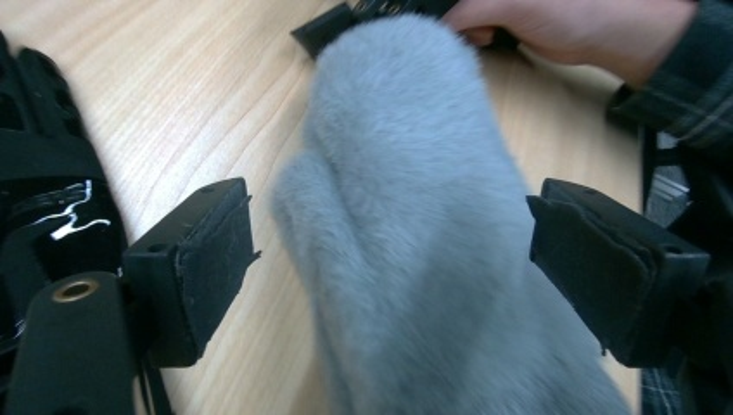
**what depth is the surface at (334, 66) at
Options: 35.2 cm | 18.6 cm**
18.6 cm

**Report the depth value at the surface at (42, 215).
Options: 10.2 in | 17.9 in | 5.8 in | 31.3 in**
5.8 in

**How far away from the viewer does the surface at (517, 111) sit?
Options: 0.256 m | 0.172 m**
0.256 m

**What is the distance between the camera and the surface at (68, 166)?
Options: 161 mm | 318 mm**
161 mm

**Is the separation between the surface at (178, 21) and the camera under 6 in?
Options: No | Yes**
No

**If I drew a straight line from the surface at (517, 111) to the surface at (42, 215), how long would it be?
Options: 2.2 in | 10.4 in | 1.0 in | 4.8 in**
10.4 in

